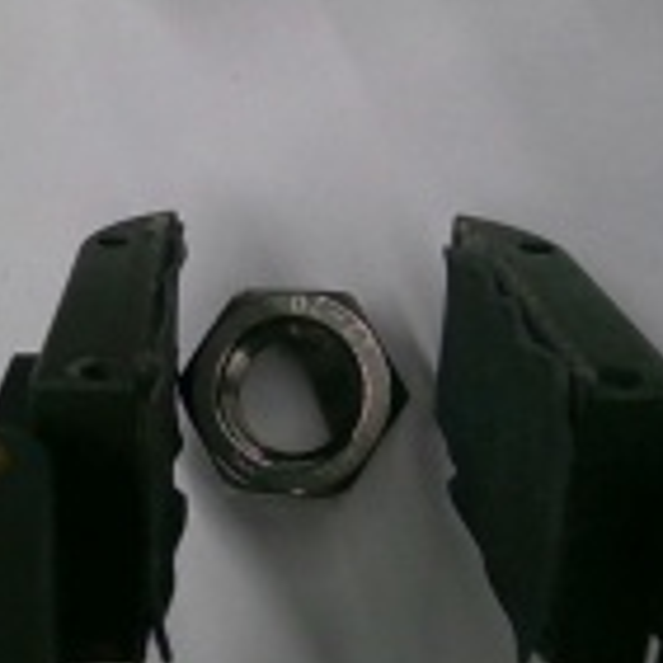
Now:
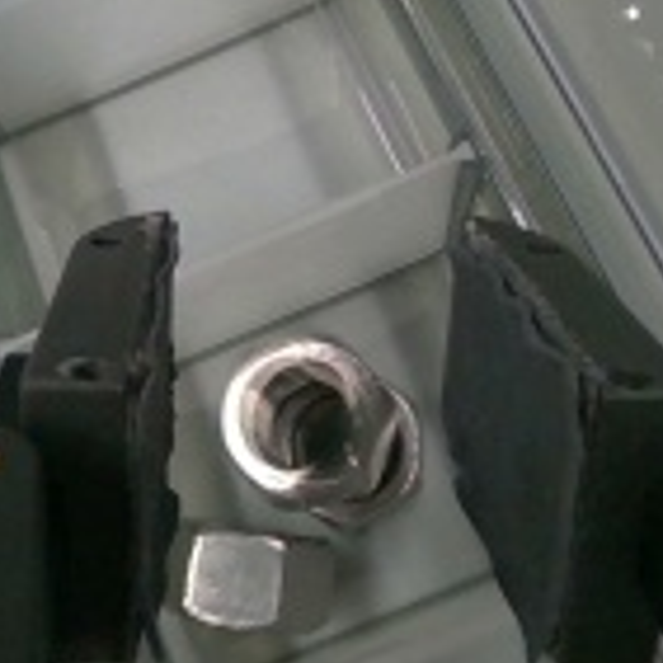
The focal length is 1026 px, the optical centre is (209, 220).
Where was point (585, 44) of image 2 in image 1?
out of view
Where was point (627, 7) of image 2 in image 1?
out of view
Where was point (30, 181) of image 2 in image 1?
out of view
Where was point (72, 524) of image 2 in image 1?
on the gripper
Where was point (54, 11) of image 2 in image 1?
out of view
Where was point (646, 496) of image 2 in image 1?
on the gripper
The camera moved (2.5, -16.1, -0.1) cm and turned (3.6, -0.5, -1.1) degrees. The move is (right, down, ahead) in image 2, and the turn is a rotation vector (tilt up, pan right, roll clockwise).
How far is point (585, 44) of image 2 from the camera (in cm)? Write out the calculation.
Match in image 1: out of view, so can't triangulate
Depth by eye ~ 16.5 cm
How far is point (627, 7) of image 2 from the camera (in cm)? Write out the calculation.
Match in image 1: out of view, so can't triangulate
Depth by eye ~ 16.6 cm
